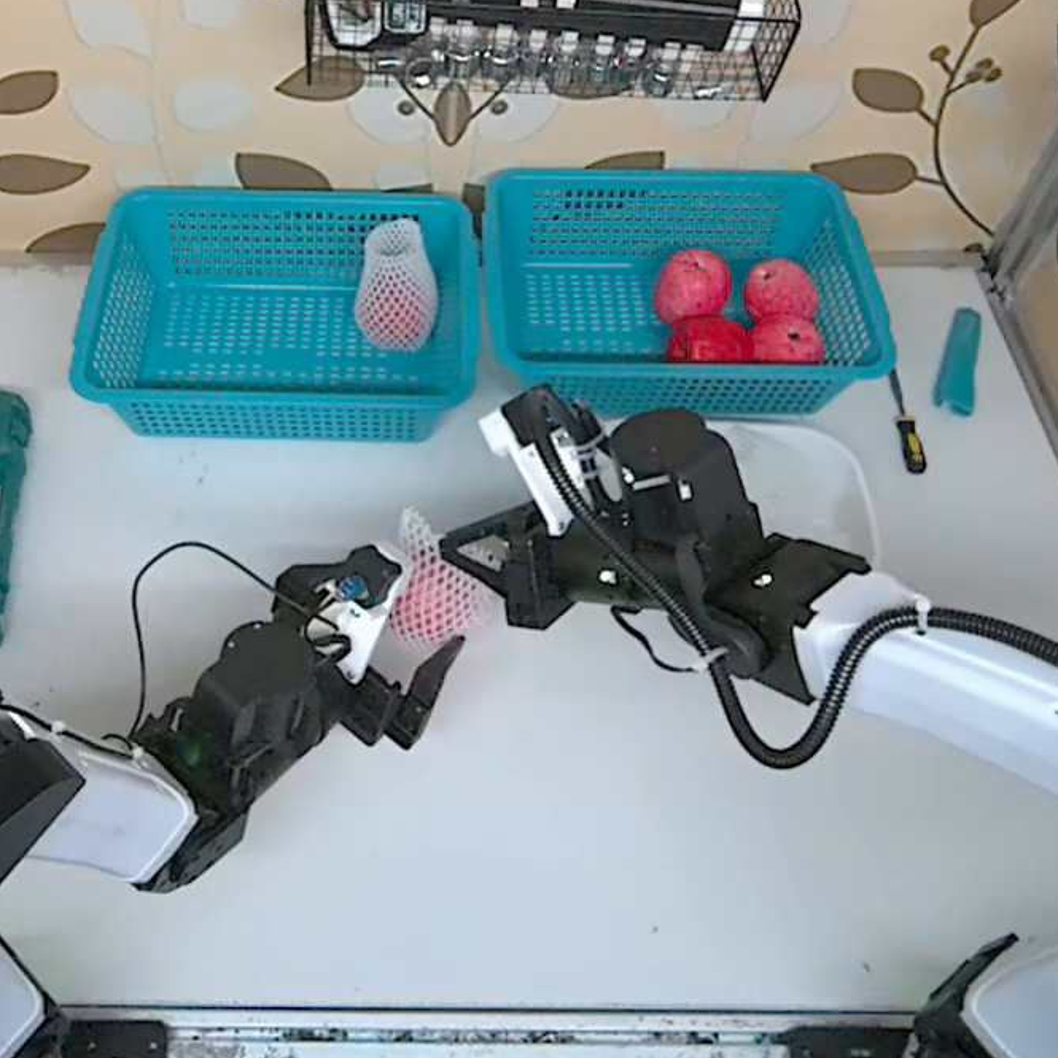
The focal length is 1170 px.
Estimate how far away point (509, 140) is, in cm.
114.5
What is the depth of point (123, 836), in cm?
61.1
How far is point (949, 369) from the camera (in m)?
1.127
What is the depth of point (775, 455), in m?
1.025
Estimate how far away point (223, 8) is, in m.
1.029
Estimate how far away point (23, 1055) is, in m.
0.648
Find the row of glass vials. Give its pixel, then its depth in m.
(458, 58), 0.902 m
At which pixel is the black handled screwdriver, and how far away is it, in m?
(915, 457), 1.059 m
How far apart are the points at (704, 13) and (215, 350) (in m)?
0.560
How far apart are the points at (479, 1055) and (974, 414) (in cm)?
72.2
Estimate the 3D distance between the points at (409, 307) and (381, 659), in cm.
41.4
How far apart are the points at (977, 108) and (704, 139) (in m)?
0.257
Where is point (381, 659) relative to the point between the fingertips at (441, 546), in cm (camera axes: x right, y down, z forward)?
-4.3, 6.9, -4.7
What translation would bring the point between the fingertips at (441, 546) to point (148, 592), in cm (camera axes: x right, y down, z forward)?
-19.3, 1.9, -7.2
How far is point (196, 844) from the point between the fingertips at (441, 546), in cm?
26.0
